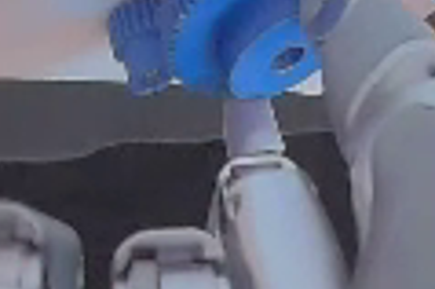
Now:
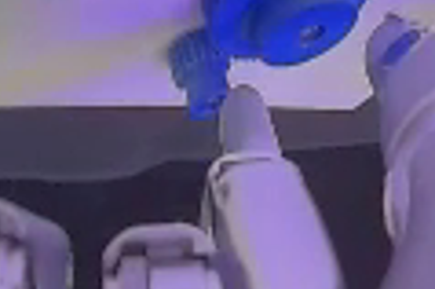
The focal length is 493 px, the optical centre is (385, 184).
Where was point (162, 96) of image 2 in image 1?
[102, 70]
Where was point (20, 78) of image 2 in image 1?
out of view
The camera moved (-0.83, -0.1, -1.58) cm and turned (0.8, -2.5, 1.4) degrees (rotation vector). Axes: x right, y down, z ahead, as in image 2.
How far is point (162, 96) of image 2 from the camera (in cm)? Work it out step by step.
In image 1: (102, 70)
Lens distortion: too large to triangulate
Depth by eye ≈ 19.3 cm
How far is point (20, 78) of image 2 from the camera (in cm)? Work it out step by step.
In image 1: out of view, so can't triangulate
Depth by eye ≈ 13.2 cm
